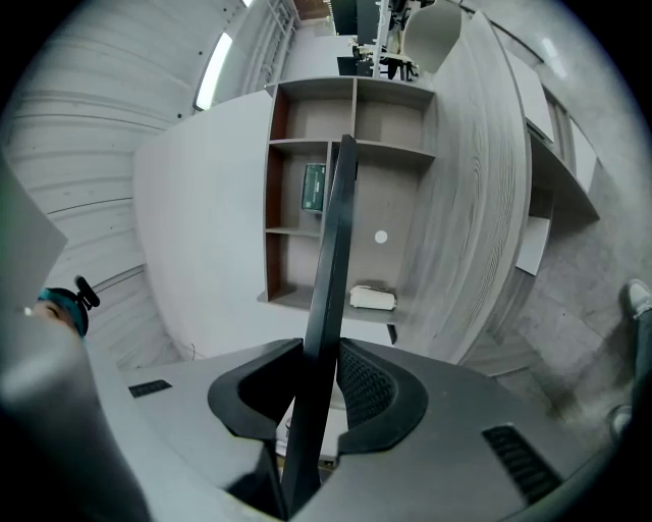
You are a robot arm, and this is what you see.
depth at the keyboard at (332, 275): 101 mm
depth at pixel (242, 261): 542 mm
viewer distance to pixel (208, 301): 629 mm
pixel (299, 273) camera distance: 492 mm
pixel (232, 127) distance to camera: 413 mm
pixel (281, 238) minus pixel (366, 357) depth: 398 mm
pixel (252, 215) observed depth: 492 mm
